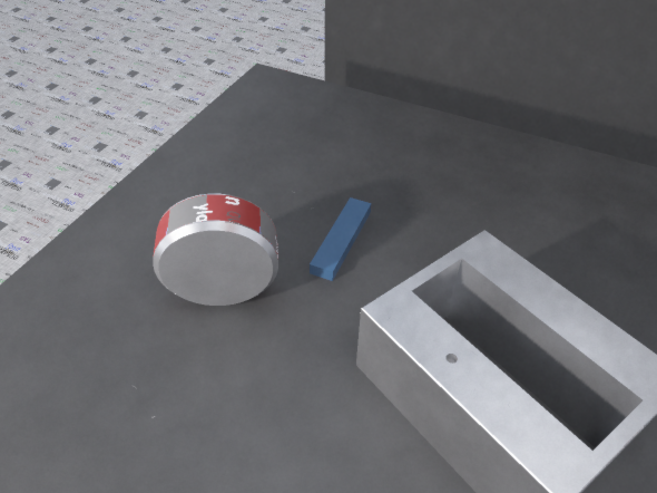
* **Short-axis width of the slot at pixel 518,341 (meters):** 0.045
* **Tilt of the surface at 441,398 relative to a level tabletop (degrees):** 90
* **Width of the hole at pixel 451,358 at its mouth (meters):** 0.006
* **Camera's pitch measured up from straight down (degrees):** 44
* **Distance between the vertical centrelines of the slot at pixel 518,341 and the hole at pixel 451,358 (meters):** 0.041
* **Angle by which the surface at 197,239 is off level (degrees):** 90
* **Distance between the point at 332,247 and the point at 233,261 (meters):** 0.094
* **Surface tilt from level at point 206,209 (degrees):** 2
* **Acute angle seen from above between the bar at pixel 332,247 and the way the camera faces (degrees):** 23
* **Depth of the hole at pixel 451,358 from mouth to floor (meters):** 0.005
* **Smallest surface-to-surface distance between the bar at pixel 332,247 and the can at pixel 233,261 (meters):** 0.030
